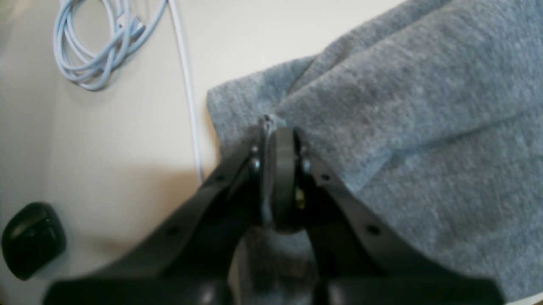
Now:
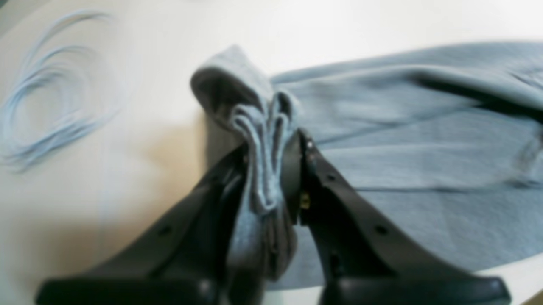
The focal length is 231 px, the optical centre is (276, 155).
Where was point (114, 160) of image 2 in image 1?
[175, 70]
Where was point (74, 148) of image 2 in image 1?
[130, 63]
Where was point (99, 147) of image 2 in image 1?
[156, 56]
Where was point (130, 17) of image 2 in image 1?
out of view
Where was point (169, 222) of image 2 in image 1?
on the gripper
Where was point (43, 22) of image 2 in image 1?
out of view
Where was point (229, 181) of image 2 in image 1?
on the gripper
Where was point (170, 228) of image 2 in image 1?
on the gripper
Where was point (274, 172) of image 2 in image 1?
moved
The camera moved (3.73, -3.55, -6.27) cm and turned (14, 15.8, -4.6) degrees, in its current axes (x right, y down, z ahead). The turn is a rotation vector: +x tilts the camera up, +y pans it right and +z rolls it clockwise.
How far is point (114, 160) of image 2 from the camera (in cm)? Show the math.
Same point in image 1: (175, 70)
Lens distortion: small
Corrected for the turn = (175, 70) rotated by (-14, -15.8, 4.6) degrees = (103, 110)
Shift in y = 110 - 160 = -50 px
Pixels from centre = 110 - 155 = -45 px
Depth = (focal length · move down - pixels from centre · move ahead) / shift = (231 · (-3.55) - (-45) · (-6.27)) / (-50) = (-820.05 - 282.15) / (-50) = -1102.2 / (-50) = 22.0 cm
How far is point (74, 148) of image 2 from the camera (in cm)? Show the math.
Same point in image 1: (130, 63)
Lens distortion: small
Corrected for the turn = (130, 63) rotated by (-14, -15.8, 4.6) degrees = (45, 94)
Shift in y = 94 - 148 = -54 px
Pixels from centre = 94 - 155 = -61 px
Depth = (focal length · move down - pixels from centre · move ahead) / shift = (231 · (-3.55) - (-61) · (-6.27)) / (-54) = (-820.05 - 382.47) / (-54) = -1202.52 / (-54) = 22.3 cm
